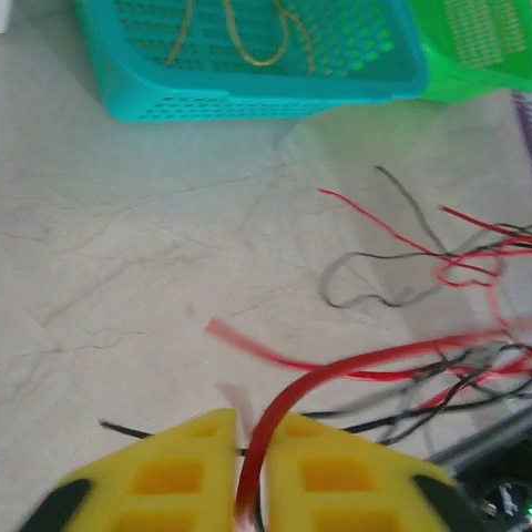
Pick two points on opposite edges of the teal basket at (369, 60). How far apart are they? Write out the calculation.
Real span ≈ 24.6 cm
Edges: (92, 60), (425, 60)
Span in the image = 425 − 92 = 333 px
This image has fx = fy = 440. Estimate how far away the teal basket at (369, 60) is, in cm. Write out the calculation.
Distance from the camera = focal length × real span / span in the image = 440 × 24.6 / 333 = 32.5 cm
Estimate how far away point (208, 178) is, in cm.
33.6
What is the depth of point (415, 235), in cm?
45.7
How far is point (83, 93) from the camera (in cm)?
29.7
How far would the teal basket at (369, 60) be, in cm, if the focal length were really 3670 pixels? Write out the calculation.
Distance from the camera = focal length × real span / span in the image = 3670 × 24.6 / 333 = 271.1 cm
